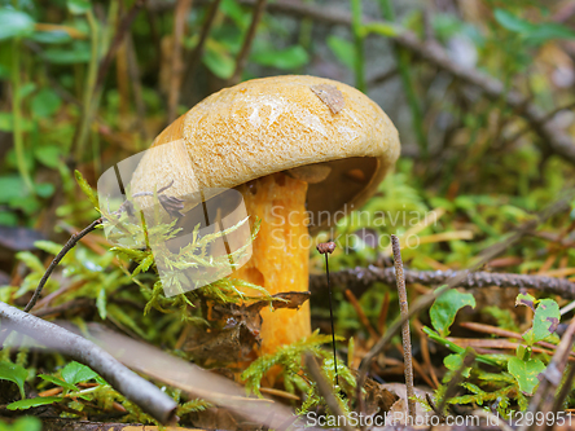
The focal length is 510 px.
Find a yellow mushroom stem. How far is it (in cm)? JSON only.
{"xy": [279, 254], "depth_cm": 17.3}
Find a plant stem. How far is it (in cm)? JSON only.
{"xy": [404, 328], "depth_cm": 13.9}
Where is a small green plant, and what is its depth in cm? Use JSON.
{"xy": [513, 365], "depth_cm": 14.5}
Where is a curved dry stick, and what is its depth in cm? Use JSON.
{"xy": [82, 355], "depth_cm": 12.4}
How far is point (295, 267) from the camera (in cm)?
17.6
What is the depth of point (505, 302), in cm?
20.0
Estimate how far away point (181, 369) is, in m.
0.166
